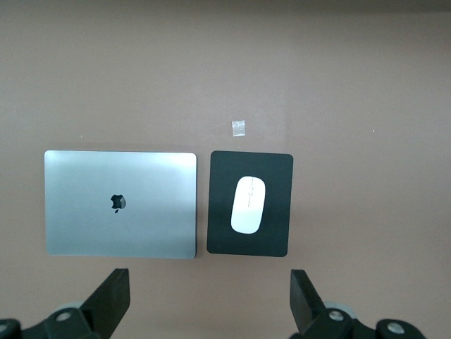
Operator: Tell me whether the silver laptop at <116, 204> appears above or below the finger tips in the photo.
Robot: Above
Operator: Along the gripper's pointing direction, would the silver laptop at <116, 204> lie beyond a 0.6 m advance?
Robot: No
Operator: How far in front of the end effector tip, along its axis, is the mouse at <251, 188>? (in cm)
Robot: 37.8 cm
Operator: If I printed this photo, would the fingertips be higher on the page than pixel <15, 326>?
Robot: Yes
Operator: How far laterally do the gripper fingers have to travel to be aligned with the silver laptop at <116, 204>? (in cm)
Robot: Left by 21.2 cm
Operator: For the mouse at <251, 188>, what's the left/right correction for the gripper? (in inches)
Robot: Right by 2.2 in
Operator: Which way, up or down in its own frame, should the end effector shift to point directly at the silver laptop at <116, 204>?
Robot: Down
